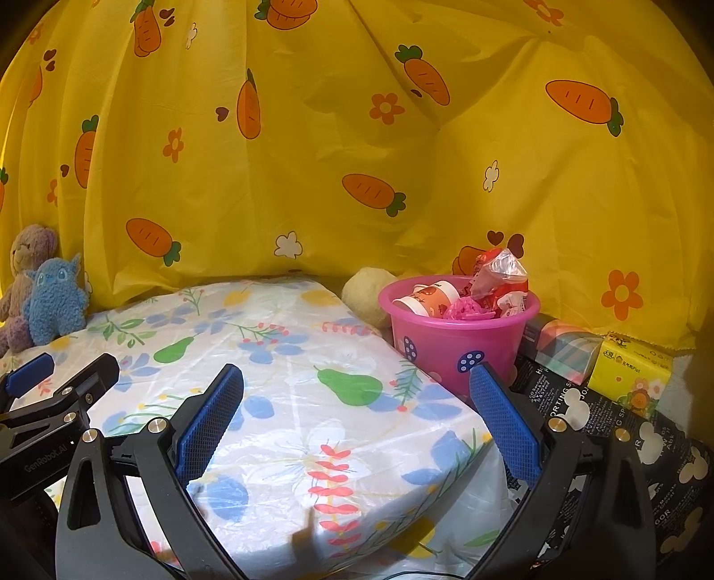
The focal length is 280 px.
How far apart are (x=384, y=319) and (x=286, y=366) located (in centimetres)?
28.7

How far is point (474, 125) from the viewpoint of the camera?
0.503 meters

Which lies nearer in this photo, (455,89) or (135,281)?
(455,89)

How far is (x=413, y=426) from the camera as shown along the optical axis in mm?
247

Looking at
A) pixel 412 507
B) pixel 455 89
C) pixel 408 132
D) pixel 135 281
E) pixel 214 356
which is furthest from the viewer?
pixel 408 132

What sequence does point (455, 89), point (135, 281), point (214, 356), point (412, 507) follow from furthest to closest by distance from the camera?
point (135, 281), point (455, 89), point (214, 356), point (412, 507)

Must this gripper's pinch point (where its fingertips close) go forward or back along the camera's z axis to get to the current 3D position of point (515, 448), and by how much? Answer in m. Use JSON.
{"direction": "back", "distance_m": 0.063}

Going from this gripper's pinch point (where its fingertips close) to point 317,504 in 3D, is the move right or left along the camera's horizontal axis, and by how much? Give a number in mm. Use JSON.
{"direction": "left", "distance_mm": 29}

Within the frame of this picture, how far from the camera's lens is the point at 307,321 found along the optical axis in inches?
18.35

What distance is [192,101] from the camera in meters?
0.405

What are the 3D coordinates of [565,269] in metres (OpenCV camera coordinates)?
(0.391, -0.042, 0.401)

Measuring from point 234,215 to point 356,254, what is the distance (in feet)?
1.028

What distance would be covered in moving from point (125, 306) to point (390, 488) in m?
0.665

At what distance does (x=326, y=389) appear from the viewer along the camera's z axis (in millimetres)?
306

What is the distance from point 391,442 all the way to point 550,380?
1.092 feet

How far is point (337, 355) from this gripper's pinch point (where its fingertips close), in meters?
0.254

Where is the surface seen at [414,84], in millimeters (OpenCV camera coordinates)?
(142, -489, 505)

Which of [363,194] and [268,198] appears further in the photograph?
[363,194]

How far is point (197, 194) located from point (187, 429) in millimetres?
577

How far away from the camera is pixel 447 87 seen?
1.511 ft

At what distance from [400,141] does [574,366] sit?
24.44 inches

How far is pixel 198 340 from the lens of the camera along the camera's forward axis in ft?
1.333

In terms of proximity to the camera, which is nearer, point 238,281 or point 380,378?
point 380,378

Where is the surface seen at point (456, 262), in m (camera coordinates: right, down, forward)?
(0.238, -0.069, 0.613)

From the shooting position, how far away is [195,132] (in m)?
0.436

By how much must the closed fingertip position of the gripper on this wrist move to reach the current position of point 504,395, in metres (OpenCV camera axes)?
(0.051, 0.000, -0.047)

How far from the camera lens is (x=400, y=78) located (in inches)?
19.70
